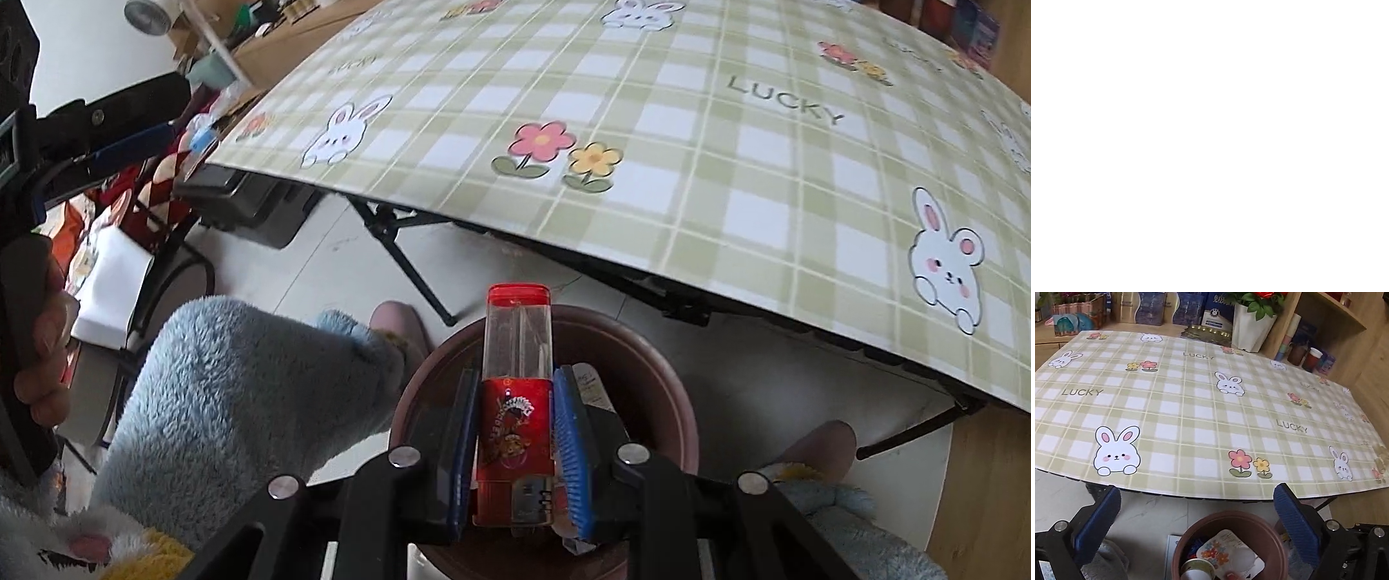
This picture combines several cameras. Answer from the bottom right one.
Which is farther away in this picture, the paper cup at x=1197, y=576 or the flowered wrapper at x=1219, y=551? The flowered wrapper
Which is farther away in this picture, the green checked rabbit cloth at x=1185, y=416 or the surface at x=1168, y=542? The surface at x=1168, y=542
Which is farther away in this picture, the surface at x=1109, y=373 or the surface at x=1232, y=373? The surface at x=1232, y=373
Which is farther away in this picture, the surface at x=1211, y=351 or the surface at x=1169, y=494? The surface at x=1211, y=351
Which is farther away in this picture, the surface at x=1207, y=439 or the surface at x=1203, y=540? The surface at x=1203, y=540
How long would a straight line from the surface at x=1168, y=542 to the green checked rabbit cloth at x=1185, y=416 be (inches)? 19.9 inches
